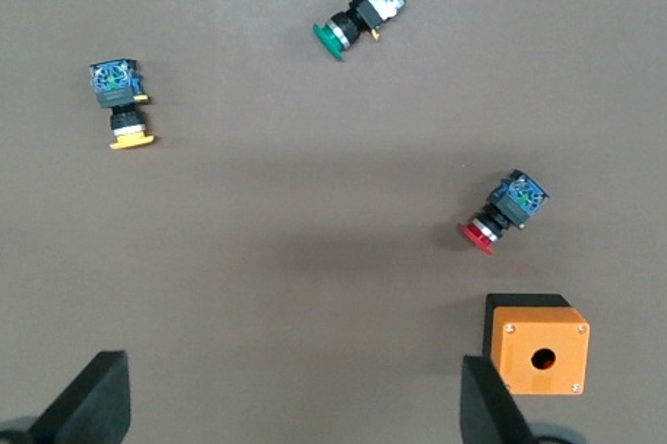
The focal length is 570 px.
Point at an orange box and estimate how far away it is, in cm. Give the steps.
Location: (536, 338)
Edges: (537, 294), (537, 393)
Size in pixels = 393 - 294 = 99 px
Actual size ≈ 9.1 cm
Depth = focal length · actual size / size in pixels = 570 · 9.1 / 99 = 52.4 cm
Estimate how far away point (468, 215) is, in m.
0.546
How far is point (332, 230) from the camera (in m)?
0.550
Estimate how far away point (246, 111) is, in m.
0.530
